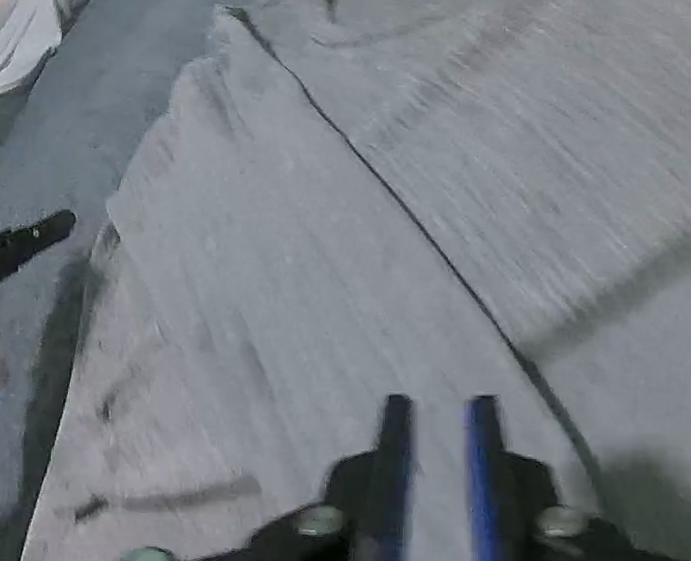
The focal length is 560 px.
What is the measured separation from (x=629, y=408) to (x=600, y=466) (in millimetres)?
23

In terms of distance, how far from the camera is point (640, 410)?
6.75 inches

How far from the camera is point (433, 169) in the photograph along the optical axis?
0.869 ft

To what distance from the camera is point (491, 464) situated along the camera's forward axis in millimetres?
95

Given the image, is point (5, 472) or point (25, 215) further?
point (25, 215)

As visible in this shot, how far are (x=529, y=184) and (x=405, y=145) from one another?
0.256 ft

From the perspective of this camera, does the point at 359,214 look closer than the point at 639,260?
No

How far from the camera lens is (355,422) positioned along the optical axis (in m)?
0.238

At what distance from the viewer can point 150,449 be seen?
0.319 m

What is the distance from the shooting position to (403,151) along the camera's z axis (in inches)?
11.09

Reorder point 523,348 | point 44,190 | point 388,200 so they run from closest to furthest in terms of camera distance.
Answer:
point 523,348 → point 388,200 → point 44,190

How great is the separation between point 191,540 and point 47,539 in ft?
0.583

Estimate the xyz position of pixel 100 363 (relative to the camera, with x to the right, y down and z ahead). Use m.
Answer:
(-0.182, 0.061, 0.384)

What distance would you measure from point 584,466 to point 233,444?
17.6 centimetres

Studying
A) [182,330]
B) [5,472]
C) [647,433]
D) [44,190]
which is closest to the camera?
[647,433]

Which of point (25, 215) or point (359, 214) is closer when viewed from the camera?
point (359, 214)

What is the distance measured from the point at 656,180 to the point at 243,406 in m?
0.223

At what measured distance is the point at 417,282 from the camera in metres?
0.245

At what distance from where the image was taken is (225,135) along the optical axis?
15.28 inches

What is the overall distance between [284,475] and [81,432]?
0.204 metres

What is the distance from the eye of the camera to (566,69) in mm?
236

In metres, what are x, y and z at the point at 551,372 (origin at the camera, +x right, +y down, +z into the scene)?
(0.077, 0.035, 0.201)

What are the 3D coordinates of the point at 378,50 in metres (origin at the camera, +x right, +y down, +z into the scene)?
(0.017, -0.144, 0.333)
